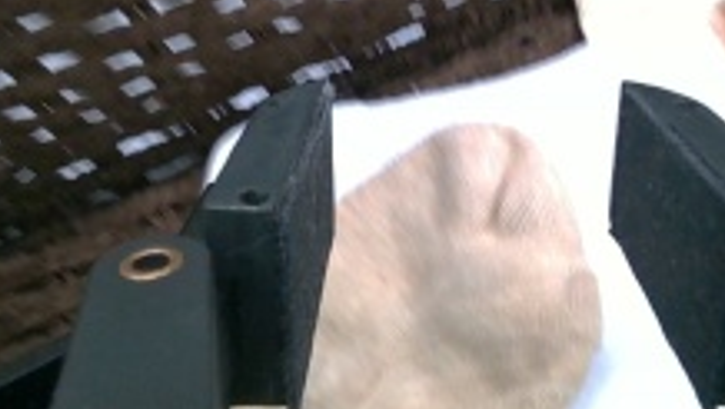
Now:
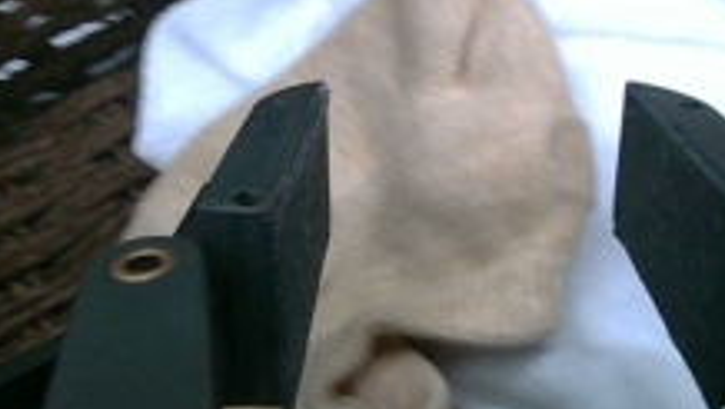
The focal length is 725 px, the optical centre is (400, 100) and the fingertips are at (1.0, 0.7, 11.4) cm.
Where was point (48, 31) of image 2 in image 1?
[117, 135]
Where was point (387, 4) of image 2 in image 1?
[431, 154]
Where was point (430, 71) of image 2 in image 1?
[466, 217]
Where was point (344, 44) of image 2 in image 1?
[390, 184]
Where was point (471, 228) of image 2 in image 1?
[495, 357]
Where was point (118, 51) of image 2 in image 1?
[175, 160]
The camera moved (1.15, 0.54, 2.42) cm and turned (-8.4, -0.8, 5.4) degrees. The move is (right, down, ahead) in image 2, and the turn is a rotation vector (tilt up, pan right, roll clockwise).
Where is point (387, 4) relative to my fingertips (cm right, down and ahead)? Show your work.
Match in image 1: (431, 154)
Lens distortion: small
Without the rotation = (431, 154) rotated by (8.4, 0.8, -5.4) degrees = (441, 44)
Parallax in x = 441 - 387 = 54 px
Pixels from centre = 441 - 400 = 41 px
Depth = (focal length × move right - pixels from centre × move ahead) / parallax = (725 × 1.15 - 41 × 2.42) / 54 = (833.75 - 99.22) / 54 = 734.53 / 54 = 13.6 cm
Right of the camera = (x - centre x) × depth / focal length = (387 - 400) × 13.6 / 725 = -0.2 cm
Down from the camera = (y - centre y) × depth / focal length = (4 - 100) × 13.6 / 725 = -1.8 cm
From the fingertips = (right, down, depth) - fingertips = (-0.2, -1.8, 13.6) - (1.0, 0.7, 11.4) = (-1.2, -2.5, 2.2) cm
Between the fingers? no
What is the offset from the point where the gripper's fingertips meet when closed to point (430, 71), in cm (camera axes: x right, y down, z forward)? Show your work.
Match in image 1: (466, 217)
Lens distortion: small
Without the rotation = (466, 217) rotated by (8.4, 0.8, -5.4) degrees = (481, 103)
Parallax in x = 481 - 430 = 51 px
Pixels from centre = 481 - 400 = 81 px
Depth = (focal length × move right - pixels from centre × move ahead) / parallax = (725 × 1.15 - 81 × 2.42) / 51 = (833.75 - 196.02) / 51 = 637.73 / 51 = 12.5 cm
Right of the camera = (x - centre x) × depth / focal length = (430 - 400) × 12.5 / 725 = 0.5 cm
Down from the camera = (y - centre y) × depth / focal length = (71 - 100) × 12.5 / 725 = -0.5 cm
From the fingertips = (right, down, depth) - fingertips = (0.5, -0.5, 12.5) - (1.0, 0.7, 11.4) = (-0.5, -1.2, 1.1) cm
Between the fingers? maybe
